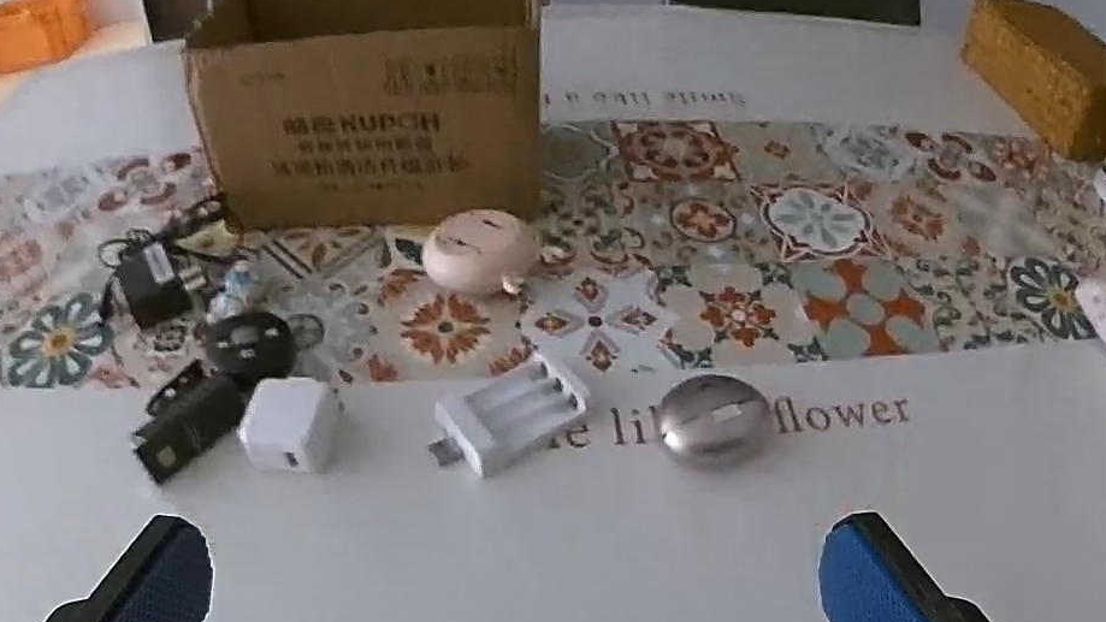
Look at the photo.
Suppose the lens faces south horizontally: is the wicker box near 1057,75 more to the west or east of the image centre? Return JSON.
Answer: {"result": "west"}
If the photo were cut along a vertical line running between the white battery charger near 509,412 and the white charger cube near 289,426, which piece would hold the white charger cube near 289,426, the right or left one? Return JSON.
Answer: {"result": "left"}
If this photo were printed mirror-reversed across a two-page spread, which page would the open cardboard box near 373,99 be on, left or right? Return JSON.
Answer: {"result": "right"}
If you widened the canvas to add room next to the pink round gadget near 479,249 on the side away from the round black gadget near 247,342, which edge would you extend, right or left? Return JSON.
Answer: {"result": "right"}
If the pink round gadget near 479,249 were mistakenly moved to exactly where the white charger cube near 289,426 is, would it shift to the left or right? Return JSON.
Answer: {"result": "left"}
